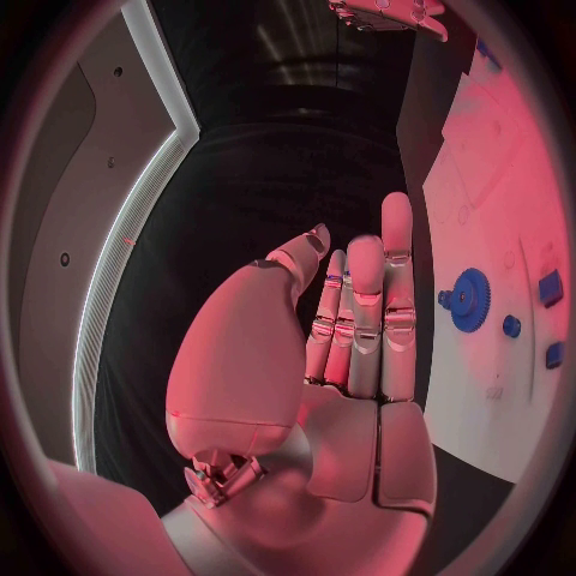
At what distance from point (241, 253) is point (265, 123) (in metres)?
0.844

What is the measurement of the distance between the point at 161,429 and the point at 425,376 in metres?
1.008

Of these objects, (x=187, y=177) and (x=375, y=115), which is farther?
(x=187, y=177)

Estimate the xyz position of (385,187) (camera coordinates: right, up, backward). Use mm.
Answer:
(429, 366, -617)

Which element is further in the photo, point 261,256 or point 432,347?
point 261,256

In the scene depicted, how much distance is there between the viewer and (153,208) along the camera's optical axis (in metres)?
1.041

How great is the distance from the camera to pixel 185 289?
2.386 ft

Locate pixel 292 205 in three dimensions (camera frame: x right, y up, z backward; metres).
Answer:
(0.007, 0.294, -0.693)

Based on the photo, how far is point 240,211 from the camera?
756mm

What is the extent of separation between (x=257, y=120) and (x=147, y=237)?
42.84 inches

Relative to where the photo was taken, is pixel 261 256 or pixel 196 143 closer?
pixel 261 256

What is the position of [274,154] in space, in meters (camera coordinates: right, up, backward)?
(-0.093, 0.609, -0.810)

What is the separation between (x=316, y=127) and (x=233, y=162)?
53.7cm

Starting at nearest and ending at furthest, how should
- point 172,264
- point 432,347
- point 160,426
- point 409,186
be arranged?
point 432,347 < point 409,186 < point 160,426 < point 172,264

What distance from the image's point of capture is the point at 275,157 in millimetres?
800

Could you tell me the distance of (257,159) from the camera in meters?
0.833

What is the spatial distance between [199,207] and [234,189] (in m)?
0.243

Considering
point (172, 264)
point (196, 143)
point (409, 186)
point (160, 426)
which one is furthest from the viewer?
point (196, 143)

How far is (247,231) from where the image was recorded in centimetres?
71.6

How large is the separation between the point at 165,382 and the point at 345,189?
1.136 metres

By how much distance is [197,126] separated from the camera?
1.083 meters

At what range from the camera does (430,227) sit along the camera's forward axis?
9.90 inches

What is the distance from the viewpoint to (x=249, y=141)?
0.907 m
